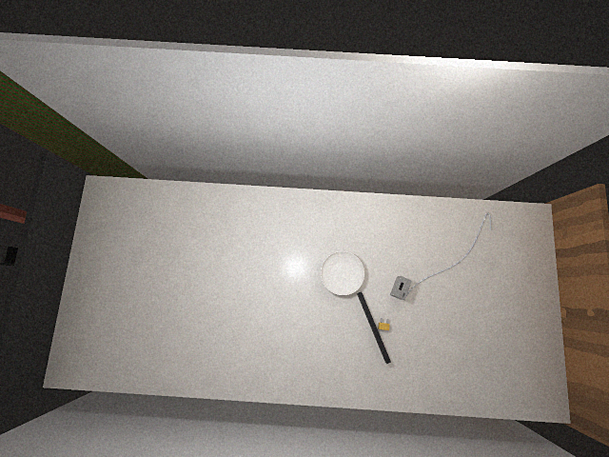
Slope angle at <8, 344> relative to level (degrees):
90°
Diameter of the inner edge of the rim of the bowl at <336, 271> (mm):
150 millimeters
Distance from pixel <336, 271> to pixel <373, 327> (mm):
228 millimeters
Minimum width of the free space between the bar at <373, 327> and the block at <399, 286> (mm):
92 millimeters
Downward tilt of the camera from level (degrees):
79°
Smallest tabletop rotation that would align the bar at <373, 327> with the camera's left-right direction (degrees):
69°
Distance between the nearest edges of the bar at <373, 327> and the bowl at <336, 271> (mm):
14 millimeters
